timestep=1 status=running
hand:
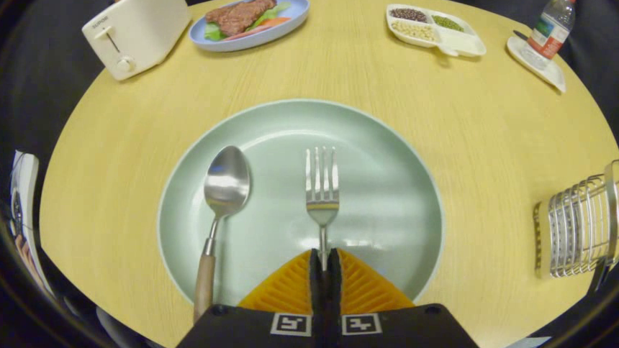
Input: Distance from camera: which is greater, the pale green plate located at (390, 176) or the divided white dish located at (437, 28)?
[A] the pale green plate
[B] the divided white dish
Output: [B]
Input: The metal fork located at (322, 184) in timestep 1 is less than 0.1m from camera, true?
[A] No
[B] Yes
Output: [A]
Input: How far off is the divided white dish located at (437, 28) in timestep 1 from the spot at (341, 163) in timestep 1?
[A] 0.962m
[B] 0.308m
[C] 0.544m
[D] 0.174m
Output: [B]
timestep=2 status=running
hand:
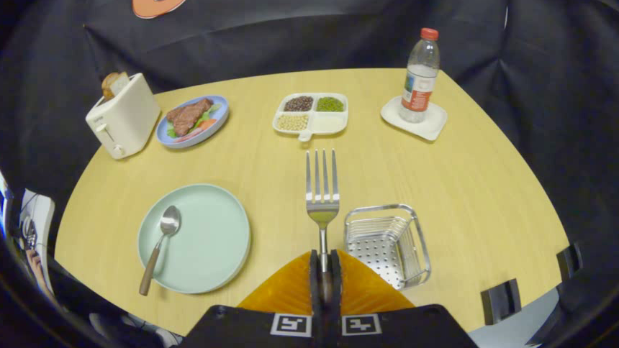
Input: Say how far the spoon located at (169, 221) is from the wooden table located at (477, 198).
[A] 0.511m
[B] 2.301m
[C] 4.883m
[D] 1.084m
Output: [A]
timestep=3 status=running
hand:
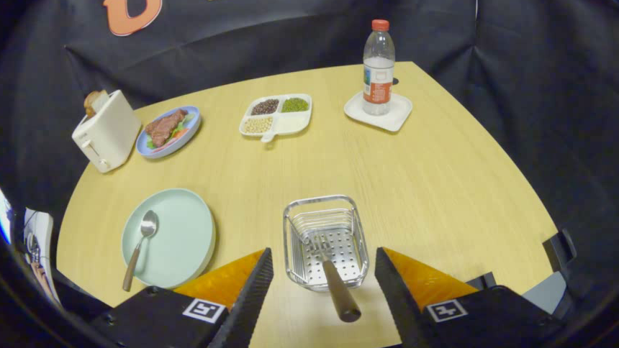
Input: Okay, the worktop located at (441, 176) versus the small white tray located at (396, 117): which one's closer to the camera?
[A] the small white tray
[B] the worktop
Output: [B]
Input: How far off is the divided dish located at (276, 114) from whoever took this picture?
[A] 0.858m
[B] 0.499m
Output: [B]
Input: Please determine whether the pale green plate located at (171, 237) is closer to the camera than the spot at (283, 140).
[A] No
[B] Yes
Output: [B]
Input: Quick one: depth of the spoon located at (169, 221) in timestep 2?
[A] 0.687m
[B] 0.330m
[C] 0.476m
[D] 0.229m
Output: [B]
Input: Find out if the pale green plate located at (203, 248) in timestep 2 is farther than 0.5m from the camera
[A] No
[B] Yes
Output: [A]
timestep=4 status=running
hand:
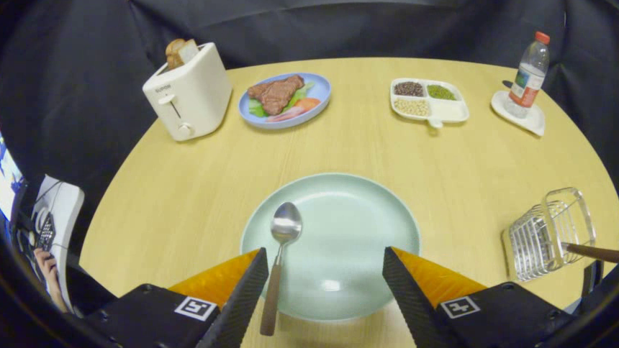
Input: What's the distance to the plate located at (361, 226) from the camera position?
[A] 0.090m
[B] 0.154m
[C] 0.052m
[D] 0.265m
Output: [D]
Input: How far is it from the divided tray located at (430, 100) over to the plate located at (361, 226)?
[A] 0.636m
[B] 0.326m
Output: [B]
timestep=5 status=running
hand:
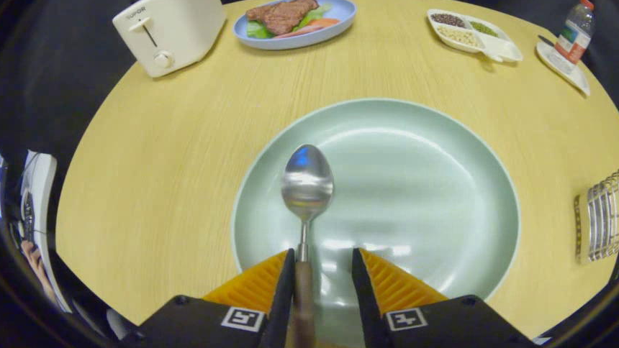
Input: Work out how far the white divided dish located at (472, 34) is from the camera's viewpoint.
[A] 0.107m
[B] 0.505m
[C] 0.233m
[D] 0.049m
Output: [C]
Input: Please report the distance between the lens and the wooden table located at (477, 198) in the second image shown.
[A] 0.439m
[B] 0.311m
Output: [B]
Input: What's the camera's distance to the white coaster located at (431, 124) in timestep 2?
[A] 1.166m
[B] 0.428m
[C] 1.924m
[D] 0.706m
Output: [B]
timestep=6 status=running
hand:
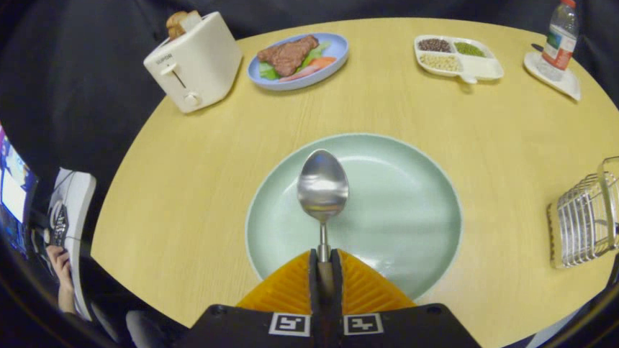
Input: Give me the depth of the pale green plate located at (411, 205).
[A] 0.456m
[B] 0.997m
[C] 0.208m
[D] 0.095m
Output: [C]
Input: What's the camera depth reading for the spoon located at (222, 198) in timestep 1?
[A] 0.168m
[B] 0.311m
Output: [A]
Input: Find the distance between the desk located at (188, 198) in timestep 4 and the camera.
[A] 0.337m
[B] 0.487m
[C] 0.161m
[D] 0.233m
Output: [A]
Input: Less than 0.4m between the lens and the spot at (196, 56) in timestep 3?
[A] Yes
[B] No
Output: [B]
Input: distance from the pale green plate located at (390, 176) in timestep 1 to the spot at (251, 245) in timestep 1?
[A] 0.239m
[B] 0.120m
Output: [B]
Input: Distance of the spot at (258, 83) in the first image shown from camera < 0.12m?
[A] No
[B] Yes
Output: [A]
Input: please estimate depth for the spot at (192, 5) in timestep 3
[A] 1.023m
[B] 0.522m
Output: [B]
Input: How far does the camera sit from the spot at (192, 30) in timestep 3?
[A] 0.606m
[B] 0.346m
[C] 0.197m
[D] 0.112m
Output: [A]
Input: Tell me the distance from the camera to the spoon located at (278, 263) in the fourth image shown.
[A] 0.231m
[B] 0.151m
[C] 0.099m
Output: [A]
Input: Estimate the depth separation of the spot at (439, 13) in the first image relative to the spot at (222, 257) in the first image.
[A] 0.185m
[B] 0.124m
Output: [B]
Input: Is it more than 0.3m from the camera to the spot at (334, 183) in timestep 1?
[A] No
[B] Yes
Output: [A]
